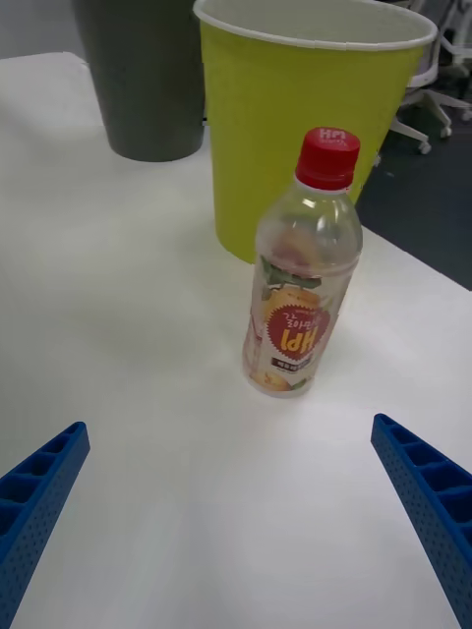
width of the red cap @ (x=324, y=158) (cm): 2.9
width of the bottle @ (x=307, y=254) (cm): 6.3
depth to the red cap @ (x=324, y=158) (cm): 19.8
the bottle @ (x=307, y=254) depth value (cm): 22.6
